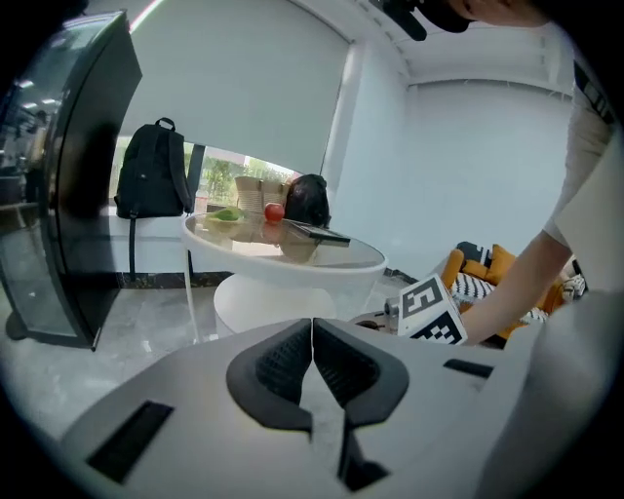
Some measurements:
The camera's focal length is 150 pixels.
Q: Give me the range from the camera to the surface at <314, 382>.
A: 412 mm
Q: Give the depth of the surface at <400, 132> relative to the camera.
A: 1390 mm
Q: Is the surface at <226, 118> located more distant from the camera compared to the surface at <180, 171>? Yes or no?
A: yes
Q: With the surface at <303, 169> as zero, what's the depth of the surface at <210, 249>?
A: -904 mm
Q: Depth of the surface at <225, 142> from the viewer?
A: 719 mm
